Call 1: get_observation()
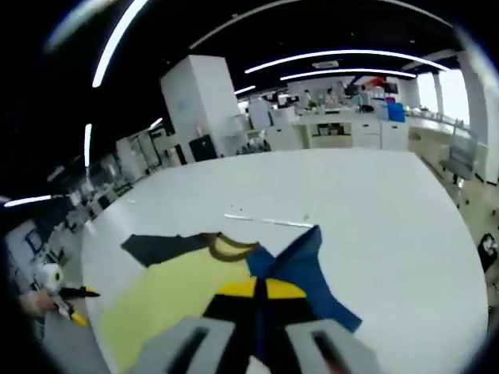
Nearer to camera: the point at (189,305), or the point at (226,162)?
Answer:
the point at (189,305)
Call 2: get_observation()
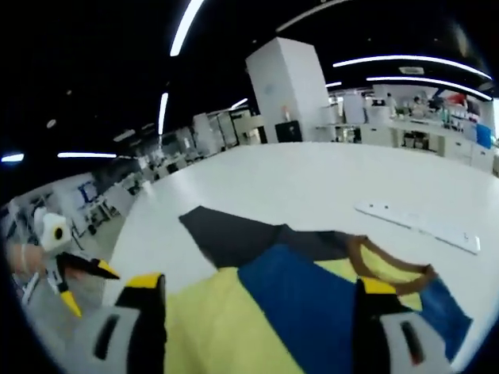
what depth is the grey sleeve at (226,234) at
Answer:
13.3 inches
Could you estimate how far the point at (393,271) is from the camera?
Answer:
5.3 inches
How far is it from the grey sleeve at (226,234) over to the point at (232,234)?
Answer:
0.5 inches
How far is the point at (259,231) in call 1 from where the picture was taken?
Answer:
15.9 inches
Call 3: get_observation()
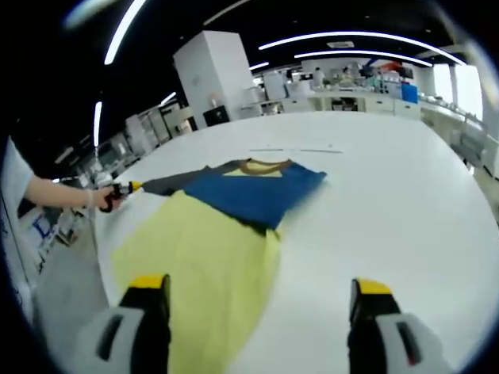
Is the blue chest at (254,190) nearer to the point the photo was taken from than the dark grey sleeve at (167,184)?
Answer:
yes
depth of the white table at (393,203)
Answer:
7.6 inches
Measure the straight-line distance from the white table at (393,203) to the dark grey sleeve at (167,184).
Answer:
24.2 inches
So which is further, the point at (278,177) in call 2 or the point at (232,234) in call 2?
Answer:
the point at (278,177) in call 2
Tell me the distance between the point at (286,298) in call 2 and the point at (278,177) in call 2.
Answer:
17.7 inches
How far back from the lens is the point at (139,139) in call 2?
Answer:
182.2 inches
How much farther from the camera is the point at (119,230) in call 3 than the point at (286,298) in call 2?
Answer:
8.6 inches
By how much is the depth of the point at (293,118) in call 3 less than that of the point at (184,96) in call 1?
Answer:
69.4 inches
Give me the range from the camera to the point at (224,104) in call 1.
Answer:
115.5 inches
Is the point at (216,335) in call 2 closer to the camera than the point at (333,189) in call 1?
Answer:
yes
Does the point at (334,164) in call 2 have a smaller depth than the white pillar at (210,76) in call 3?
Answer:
yes
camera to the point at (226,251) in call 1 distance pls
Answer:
14.2 inches
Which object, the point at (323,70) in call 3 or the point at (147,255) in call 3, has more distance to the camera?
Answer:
the point at (323,70) in call 3
